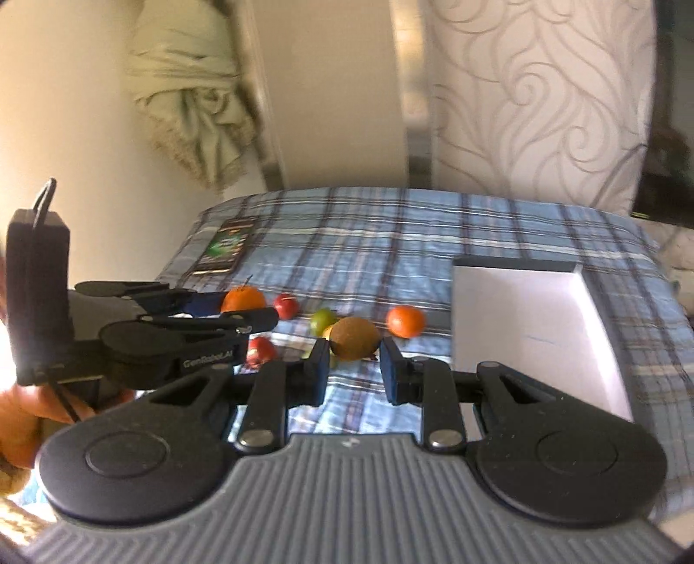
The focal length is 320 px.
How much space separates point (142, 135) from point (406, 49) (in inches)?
21.42

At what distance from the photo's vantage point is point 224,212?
0.632 m

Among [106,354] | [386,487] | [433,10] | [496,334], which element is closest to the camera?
[386,487]

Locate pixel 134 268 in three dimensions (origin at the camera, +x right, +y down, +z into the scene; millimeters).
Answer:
(-458, 4, 564)

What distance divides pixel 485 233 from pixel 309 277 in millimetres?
275

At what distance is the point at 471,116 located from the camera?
57.0 centimetres

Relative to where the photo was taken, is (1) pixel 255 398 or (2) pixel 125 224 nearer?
(1) pixel 255 398

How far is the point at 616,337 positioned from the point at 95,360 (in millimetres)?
462

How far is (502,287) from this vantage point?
0.362 meters

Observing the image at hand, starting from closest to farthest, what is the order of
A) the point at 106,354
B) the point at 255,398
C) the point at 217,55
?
the point at 255,398
the point at 106,354
the point at 217,55

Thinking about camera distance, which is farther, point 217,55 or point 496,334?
point 217,55

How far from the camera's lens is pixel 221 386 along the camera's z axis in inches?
2.93

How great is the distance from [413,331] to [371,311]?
0.069 meters

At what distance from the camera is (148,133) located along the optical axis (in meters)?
0.492

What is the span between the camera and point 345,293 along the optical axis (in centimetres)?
40.3

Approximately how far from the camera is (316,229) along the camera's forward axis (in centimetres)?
53.1

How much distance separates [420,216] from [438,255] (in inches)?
4.01

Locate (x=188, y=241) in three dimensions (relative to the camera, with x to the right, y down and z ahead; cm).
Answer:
(-33.7, -5.2, 59.6)

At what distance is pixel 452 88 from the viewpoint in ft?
1.784

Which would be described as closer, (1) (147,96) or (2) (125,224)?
(1) (147,96)

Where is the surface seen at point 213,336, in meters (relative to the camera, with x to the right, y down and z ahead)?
(-0.075, 0.037, 0.159)

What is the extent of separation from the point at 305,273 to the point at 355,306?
10.0cm

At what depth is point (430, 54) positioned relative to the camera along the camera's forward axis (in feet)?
1.675
